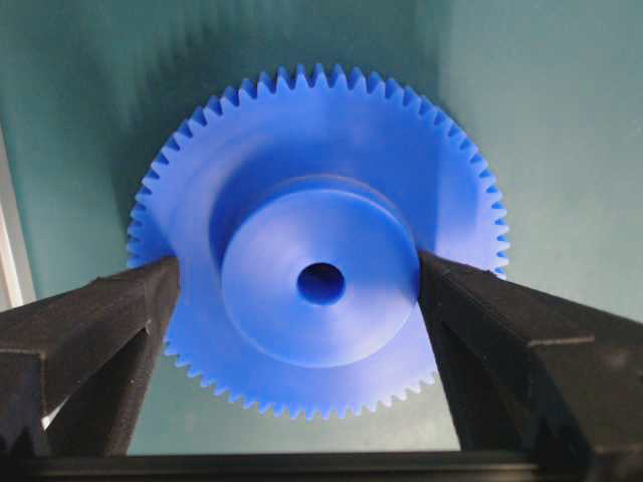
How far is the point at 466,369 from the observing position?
0.444 feet

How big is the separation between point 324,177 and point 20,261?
89 millimetres

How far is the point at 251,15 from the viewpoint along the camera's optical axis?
0.160 meters

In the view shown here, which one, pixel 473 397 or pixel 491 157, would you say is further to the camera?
pixel 491 157

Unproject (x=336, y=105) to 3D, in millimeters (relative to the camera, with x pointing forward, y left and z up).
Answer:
(156, -7, 32)

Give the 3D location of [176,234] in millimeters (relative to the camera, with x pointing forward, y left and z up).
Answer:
(168, 35, 1)

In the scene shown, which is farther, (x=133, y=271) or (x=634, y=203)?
(x=634, y=203)

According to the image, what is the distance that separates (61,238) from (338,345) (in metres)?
0.085

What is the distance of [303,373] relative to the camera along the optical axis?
185 mm

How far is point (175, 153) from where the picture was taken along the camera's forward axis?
0.526 ft

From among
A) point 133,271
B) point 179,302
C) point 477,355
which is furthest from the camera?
point 179,302

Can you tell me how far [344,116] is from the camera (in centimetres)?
15.7

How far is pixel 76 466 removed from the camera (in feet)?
0.278

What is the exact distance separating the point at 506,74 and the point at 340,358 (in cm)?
8.8

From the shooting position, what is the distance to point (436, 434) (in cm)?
21.5

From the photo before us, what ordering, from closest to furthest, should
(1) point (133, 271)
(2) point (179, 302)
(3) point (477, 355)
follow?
(3) point (477, 355) → (1) point (133, 271) → (2) point (179, 302)

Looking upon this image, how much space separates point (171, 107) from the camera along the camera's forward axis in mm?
169

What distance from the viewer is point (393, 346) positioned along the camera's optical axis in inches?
7.20

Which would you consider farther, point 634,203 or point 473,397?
point 634,203

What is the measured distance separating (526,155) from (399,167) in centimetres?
4.0

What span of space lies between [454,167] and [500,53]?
32mm

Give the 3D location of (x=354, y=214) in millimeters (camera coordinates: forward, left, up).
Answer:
(158, -11, 6)

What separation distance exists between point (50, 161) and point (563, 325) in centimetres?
13.7
